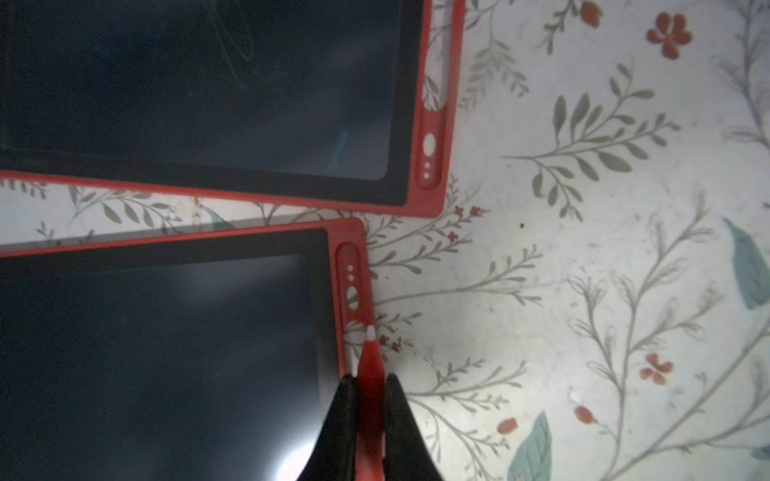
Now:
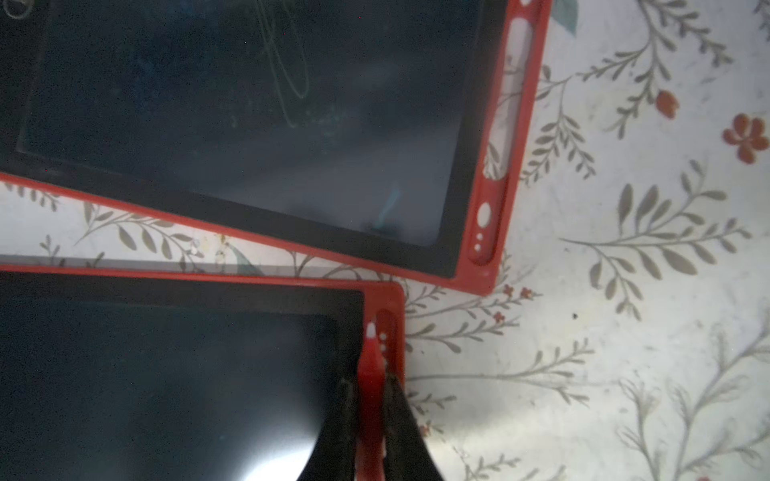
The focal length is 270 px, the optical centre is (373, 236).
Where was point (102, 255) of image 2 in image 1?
[92, 232]
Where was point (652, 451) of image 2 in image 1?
[603, 337]
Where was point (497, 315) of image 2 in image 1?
[451, 235]
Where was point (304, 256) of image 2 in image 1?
[271, 206]
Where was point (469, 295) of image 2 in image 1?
[422, 220]
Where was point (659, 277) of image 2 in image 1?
[597, 178]
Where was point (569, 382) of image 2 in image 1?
[522, 285]
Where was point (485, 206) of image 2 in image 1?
[429, 136]
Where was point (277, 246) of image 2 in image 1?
[245, 200]
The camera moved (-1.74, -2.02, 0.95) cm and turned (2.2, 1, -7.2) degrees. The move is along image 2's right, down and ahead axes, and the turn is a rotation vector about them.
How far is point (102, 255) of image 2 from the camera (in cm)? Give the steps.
Same point in image 1: (92, 232)
Lens distortion: small
With the camera's turn undone = (92, 232) rotated by (-2.2, -1, 7.2) degrees = (85, 206)
Parallax in y = 206 - 255 = -49 px
Pixels from centre = 206 - 236 = -30 px
Depth = (focal length * move down - pixels from centre * move ahead) / parallax = (270 * (-2.02) - (-30) * 0.95) / (-49) = (-545.4 - (-28.5)) / (-49) = -516.9 / (-49) = 10.5 cm
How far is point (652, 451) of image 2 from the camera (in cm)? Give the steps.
Same point in image 1: (603, 337)
Lens distortion: small, but non-square pixels can throw off triangulation
Estimated depth ~ 9.9 cm
